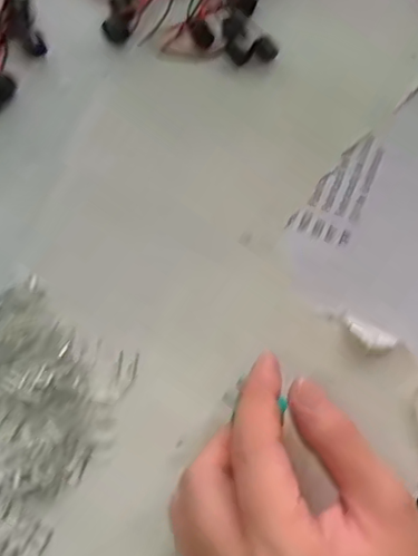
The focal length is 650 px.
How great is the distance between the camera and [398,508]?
25.8 centimetres

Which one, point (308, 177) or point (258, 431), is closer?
point (258, 431)

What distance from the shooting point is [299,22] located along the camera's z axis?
12.72 inches

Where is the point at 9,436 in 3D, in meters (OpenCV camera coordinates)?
(-0.089, 0.072, 0.325)

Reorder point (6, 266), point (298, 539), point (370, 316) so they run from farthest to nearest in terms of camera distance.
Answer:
point (6, 266)
point (370, 316)
point (298, 539)

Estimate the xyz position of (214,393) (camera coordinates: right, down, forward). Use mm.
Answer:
(4, 54, 315)

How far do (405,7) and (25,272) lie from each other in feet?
0.763

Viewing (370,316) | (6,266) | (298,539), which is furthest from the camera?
(6,266)

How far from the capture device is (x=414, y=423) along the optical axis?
0.292 m

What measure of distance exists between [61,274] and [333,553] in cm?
18.1

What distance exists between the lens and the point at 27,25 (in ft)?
1.133

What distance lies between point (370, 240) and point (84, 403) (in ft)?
0.509

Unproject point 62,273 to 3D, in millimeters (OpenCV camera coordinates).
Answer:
(-69, -3, 334)

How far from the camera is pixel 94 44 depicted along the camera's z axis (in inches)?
13.52

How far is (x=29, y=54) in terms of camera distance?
345 mm

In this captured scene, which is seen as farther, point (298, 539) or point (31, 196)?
point (31, 196)

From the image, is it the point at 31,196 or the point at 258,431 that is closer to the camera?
the point at 258,431

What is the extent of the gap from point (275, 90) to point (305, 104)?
16mm

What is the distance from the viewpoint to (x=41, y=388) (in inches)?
12.66

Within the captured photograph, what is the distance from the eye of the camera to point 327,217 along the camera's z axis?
1.029 ft

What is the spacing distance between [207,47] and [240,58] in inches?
0.73

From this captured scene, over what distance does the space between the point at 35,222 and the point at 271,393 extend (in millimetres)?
151

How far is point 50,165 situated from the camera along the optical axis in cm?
34.2
